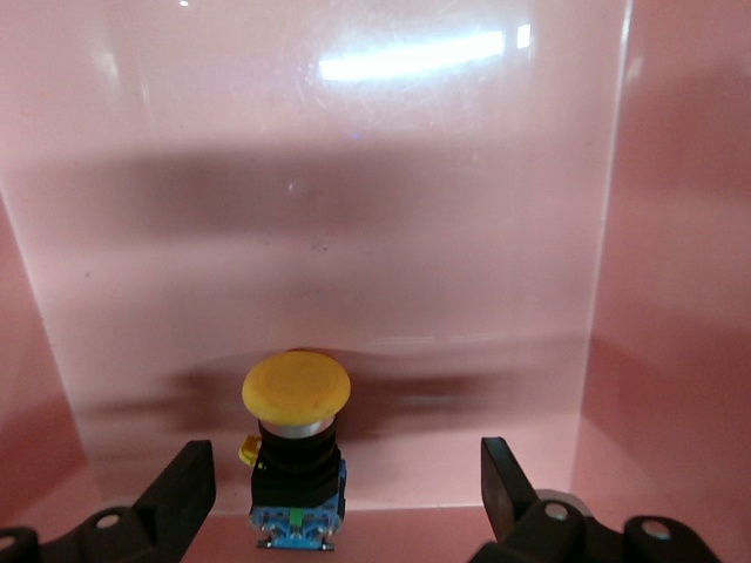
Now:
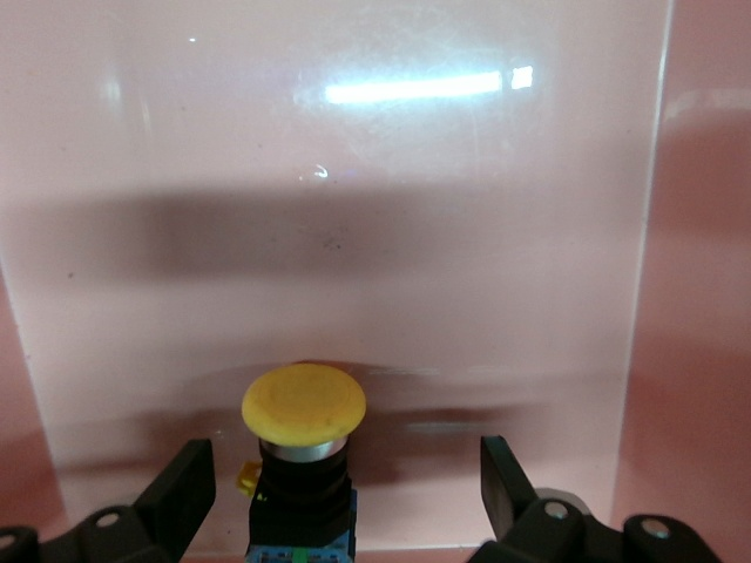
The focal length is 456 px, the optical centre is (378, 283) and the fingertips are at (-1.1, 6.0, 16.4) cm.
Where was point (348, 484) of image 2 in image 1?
[337, 454]
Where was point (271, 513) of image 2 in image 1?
[270, 480]
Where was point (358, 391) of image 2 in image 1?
[344, 376]
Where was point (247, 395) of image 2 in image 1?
[246, 381]
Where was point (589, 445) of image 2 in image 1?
[555, 406]
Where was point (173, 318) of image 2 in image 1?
[178, 287]
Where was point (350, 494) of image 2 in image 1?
[339, 463]
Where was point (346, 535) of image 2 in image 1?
[336, 497]
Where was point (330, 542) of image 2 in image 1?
[321, 503]
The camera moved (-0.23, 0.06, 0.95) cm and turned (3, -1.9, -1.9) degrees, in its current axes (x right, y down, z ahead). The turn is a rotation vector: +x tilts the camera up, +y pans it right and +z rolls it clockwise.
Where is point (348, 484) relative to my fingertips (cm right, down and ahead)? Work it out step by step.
Same point in image 1: (337, 454)
Lens distortion: small
Without the rotation = (337, 454) rotated by (-3, 1.9, 1.9) degrees = (345, 480)
Disparity in y = 480 - 484 = -4 px, too small to triangulate
Depth by eye ≈ 15.6 cm
Right of the camera = (x - centre x) * depth / focal length = (348 - 378) * 15.6 / 456 = -1.0 cm
Down from the camera = (y - centre y) * depth / focal length = (484 - 283) * 15.6 / 456 = 6.9 cm
Offset = (right, down, depth) - fingertips = (-1.0, 6.9, 15.6) - (-1.1, 6.0, 16.4) = (0.1, 0.9, -0.8) cm
Would the fingertips close on that exact spot? yes
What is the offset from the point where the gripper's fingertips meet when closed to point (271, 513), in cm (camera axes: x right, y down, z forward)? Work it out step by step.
Same point in image 1: (270, 480)
Lens distortion: small, but the shift is too small to rely on once the turn is undone
Depth by eye ≈ 14.4 cm
Right of the camera = (x - centre x) * depth / focal length = (271 - 378) * 14.4 / 456 = -3.4 cm
Down from the camera = (y - centre y) * depth / focal length = (513 - 283) * 14.4 / 456 = 7.3 cm
Offset = (right, down, depth) - fingertips = (-3.4, 7.3, 14.4) - (-1.1, 6.0, 16.4) = (-2.3, 1.3, -2.0) cm
Would the fingertips close on that exact spot? maybe
